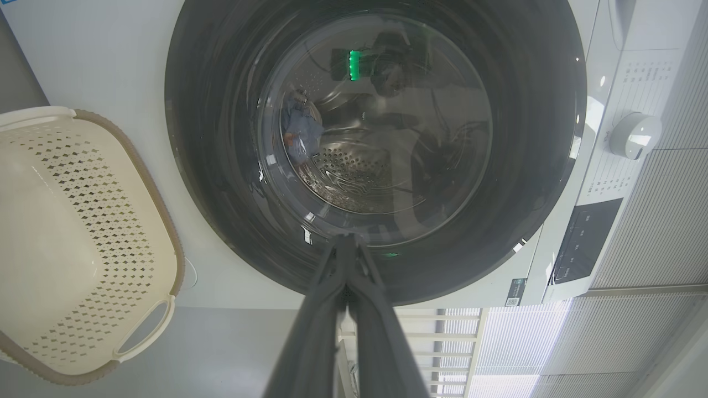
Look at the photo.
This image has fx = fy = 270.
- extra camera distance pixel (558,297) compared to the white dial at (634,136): 13 centimetres
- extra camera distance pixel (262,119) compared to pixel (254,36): 7 centimetres
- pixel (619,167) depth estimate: 33 centimetres
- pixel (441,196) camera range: 37 centimetres
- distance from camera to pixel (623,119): 31 centimetres
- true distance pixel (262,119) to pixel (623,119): 44 centimetres
